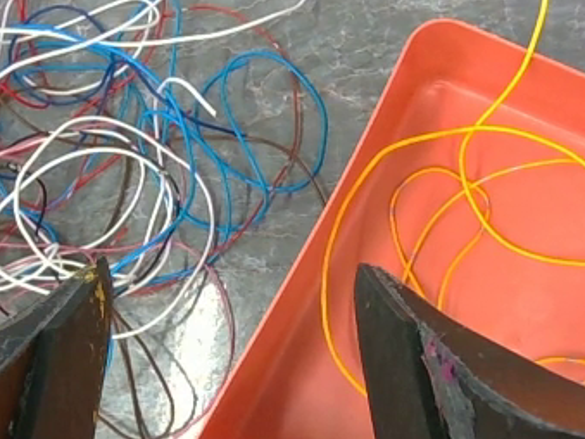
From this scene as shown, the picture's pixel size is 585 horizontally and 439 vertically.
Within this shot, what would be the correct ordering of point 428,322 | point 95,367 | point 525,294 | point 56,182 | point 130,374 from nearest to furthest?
point 428,322 < point 95,367 < point 525,294 < point 130,374 < point 56,182

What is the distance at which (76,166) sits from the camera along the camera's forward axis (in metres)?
0.352

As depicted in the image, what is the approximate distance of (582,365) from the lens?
0.960 feet

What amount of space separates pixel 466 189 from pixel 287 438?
0.449 ft

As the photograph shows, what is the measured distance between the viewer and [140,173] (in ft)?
1.133

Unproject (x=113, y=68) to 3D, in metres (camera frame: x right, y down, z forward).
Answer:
(-0.096, -0.081, 0.352)

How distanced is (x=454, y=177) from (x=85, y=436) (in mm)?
230

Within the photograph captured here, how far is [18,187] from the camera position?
29.8cm

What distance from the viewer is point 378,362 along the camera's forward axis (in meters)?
0.129

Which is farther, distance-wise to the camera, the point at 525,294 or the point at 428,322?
the point at 525,294

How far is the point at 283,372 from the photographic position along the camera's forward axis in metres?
0.311

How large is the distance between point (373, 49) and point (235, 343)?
15.8cm

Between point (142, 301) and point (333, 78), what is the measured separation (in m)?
0.146

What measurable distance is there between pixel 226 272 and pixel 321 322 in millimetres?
52

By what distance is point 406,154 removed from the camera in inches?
12.56

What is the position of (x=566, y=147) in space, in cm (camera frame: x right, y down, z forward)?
(12.1, -3.2, 30.7)

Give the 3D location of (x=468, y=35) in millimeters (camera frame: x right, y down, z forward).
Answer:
(69, -73, 269)

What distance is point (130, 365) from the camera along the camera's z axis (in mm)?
329

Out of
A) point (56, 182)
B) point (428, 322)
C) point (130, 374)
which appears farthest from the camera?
point (56, 182)

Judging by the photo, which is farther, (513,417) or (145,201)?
(145,201)

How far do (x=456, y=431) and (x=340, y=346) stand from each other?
22.8cm

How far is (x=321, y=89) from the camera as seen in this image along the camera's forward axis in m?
0.336
